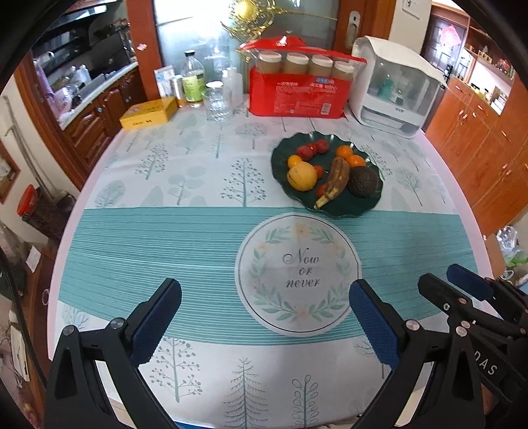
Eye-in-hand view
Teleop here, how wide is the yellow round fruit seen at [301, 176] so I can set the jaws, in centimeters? 5.3 centimetres
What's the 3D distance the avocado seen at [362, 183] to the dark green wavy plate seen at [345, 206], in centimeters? 5.3 centimetres
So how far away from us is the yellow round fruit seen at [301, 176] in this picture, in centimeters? 34.1 centimetres
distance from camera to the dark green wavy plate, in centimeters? 35.6 centimetres
